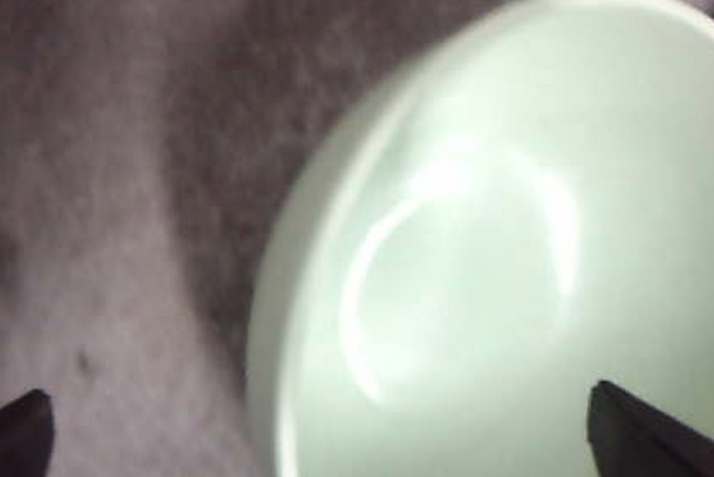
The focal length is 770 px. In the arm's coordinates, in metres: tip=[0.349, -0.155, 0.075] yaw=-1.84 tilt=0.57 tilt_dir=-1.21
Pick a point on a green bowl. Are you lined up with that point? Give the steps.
Green bowl: pixel (567, 202)
Where the gripper would land: (221, 352)
Gap right in the picture: about 0.090 m
Gap up in the picture: about 0.032 m
Picture right, in the arm's axes = (cos(yaw), sin(yaw)) = (cos(-1.84), sin(-1.84)) = (-0.266, -0.964)
Picture up, in the arm's axes = (-sin(yaw), cos(yaw)) = (0.964, -0.266)
Move = gap right * picture right + gap up * picture up = 0.090 * (-0.266, -0.964) + 0.032 * (0.964, -0.266) = (0.007, -0.095) m
Target = tip + move = (0.349, -0.155) + (0.007, -0.095) = (0.356, -0.250) m
Distance to move = sqrt(0.007^2 + (-0.095)^2) = 0.095 m
Lined up (within 0.02 m)? 0.095 >= 0.02, so no
